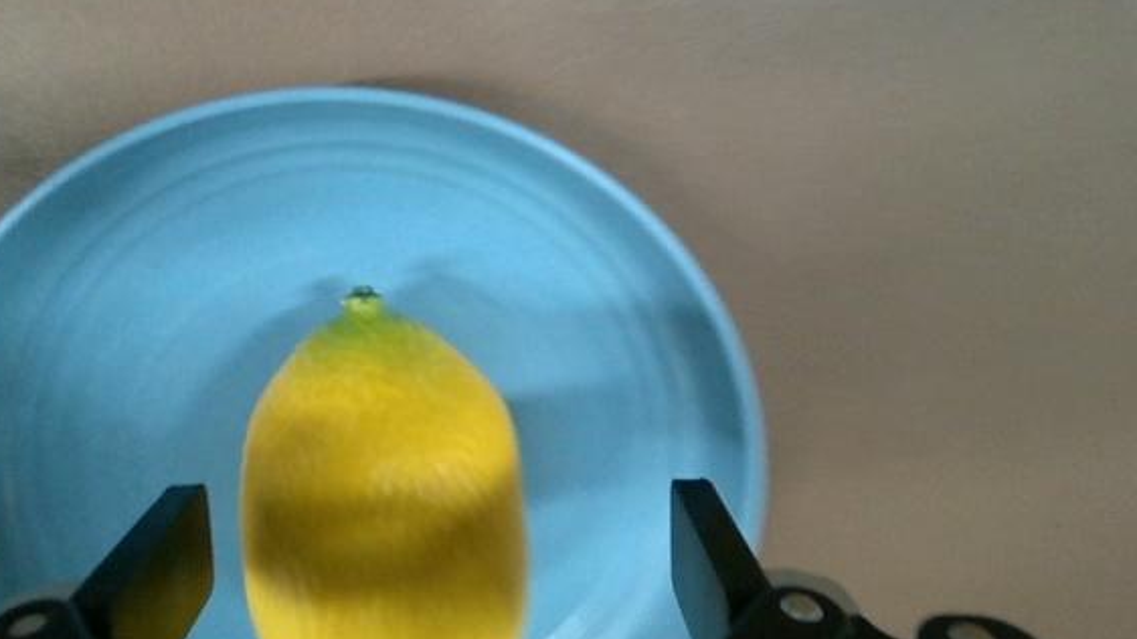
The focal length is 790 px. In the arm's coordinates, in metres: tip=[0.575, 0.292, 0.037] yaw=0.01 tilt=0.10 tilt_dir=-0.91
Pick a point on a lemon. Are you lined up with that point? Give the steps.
Lemon: at (383, 502)
Spot straight below the gripper: (442, 492)
Gap right in the image ≈ -0.011 m
Gap up in the image ≈ 0.008 m
Image right, in the arm's axes = (cos(yaw), sin(yaw)) = (cos(0.01), sin(0.01)) = (1.000, 0.010)
Image up, in the arm's axes = (-sin(yaw), cos(yaw)) = (-0.010, 1.000)
Move = gap right · image right + gap up · image up = -0.011 · (1.000, 0.010) + 0.008 · (-0.010, 1.000) = (-0.011, 0.008) m
Goal = tip + move = (0.575, 0.292) + (-0.011, 0.008) = (0.564, 0.300) m
Distance to move = √((-0.011)² + 0.008²) = 0.014 m
Lined up (within 0.02 m)? 0.014 < 0.02, so yes
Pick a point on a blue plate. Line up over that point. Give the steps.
Blue plate: at (96, 356)
Spot straight below the gripper: (442, 492)
Gap right in the image ≈ -0.083 m
Gap up in the image ≈ 0.020 m
Image right, in the arm's axes = (cos(yaw), sin(yaw)) = (cos(0.01), sin(0.01)) = (1.000, 0.010)
Image up, in the arm's axes = (-sin(yaw), cos(yaw)) = (-0.010, 1.000)
Move = gap right · image right + gap up · image up = -0.083 · (1.000, 0.010) + 0.020 · (-0.010, 1.000) = (-0.083, 0.019) m
Goal = tip + move = (0.575, 0.292) + (-0.083, 0.019) = (0.492, 0.311) m
Distance to move = √((-0.083)² + 0.019²) = 0.085 m
Lined up already (within 0.02 m)? 0.085 ≥ 0.02, so no
